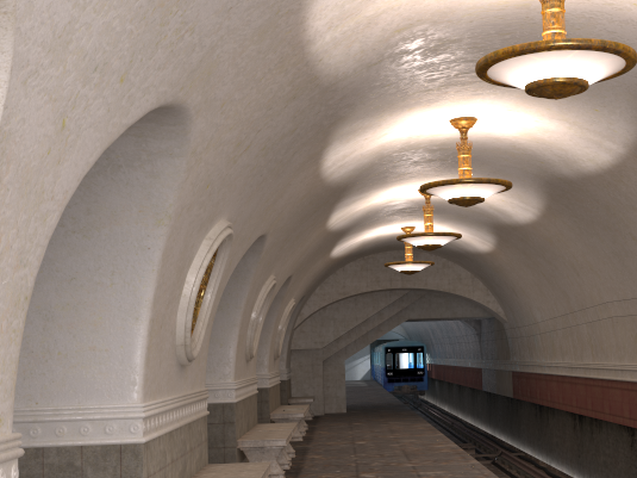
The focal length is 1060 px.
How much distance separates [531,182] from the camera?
14.2 metres

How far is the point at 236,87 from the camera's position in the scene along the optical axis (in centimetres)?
640

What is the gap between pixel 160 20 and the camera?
181 inches

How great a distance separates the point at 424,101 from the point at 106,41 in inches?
254

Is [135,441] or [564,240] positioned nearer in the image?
[135,441]

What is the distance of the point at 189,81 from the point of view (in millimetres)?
5551

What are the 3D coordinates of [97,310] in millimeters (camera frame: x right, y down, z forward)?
(-1447, 472, 7068)

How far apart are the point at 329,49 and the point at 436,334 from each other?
38118 millimetres

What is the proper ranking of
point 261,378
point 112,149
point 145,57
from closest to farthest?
point 145,57
point 112,149
point 261,378

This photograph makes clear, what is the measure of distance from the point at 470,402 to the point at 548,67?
3045 cm

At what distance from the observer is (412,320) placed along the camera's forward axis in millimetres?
28861

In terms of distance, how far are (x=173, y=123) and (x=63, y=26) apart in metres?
2.31

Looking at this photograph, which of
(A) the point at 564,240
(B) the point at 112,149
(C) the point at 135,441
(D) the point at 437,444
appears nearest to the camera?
(B) the point at 112,149

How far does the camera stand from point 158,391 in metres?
7.70

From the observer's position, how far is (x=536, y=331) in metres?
22.3

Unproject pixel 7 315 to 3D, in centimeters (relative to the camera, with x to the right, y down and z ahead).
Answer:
(-119, 29, 416)

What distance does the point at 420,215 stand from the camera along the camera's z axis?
19263 millimetres

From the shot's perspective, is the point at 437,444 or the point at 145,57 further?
the point at 437,444

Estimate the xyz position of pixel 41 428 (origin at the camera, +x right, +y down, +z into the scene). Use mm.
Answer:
(-1803, 1239, 7030)

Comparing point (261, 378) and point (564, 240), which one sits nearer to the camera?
point (564, 240)

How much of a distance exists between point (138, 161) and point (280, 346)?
1478 cm

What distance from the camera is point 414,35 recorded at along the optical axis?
7963mm

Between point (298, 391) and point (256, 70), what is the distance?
2112 cm
